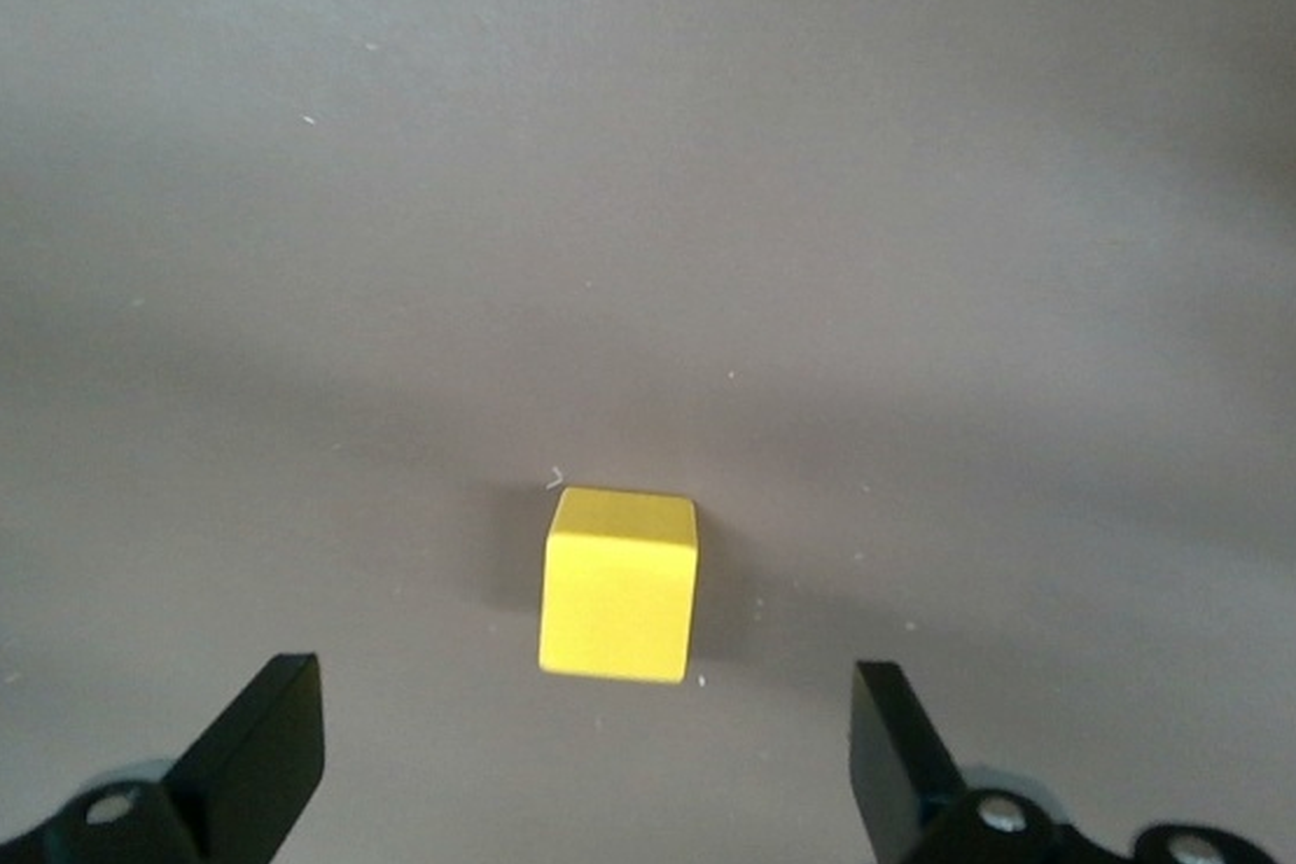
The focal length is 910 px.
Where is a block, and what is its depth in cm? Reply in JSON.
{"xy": [622, 582], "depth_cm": 29.7}
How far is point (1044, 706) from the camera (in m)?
0.353
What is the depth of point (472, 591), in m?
0.353
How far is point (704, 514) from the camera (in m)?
0.343
